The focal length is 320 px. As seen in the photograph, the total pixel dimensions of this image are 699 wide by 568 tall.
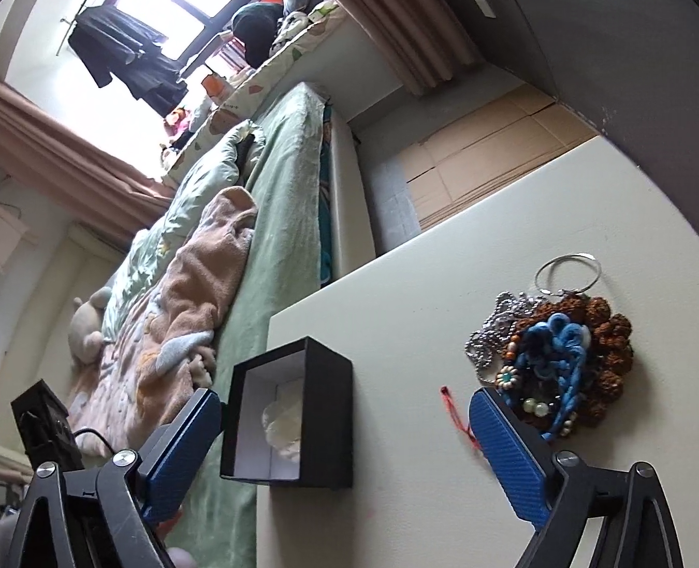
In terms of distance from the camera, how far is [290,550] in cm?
20.3

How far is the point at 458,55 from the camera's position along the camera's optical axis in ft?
3.891

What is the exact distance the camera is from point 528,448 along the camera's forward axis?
67mm

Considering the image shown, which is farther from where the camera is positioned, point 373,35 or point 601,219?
point 373,35

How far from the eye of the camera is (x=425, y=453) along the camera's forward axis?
0.635ft

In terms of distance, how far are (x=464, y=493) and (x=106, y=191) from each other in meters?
2.292

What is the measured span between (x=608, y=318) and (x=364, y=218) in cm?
83.8

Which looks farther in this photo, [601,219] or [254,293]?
[254,293]

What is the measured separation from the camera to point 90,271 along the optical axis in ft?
5.870

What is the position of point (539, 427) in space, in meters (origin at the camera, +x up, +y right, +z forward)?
(-0.075, 0.103, 0.137)

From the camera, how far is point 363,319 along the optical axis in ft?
0.983

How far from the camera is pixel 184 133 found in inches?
75.34

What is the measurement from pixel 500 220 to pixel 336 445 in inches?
8.96

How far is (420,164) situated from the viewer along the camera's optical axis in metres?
1.138

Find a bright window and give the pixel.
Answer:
[184, 4]

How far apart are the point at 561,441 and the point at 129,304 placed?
129.5 cm

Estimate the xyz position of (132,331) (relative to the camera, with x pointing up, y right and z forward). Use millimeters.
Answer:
(-129, -637, 773)

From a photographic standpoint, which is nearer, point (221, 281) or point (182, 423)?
point (182, 423)
